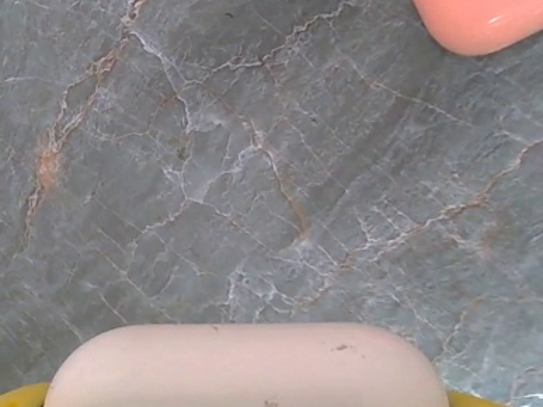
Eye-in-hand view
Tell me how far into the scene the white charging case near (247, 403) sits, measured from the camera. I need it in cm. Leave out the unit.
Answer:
6.8
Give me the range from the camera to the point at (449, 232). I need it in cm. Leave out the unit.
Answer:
16.5
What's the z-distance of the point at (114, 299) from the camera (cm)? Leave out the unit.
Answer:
20.6
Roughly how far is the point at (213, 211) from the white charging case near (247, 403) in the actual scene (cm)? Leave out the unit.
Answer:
12.2
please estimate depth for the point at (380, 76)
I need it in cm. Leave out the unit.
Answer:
16.4
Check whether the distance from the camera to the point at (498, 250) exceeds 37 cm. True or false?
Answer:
False.
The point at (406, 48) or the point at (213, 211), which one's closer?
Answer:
point at (406, 48)
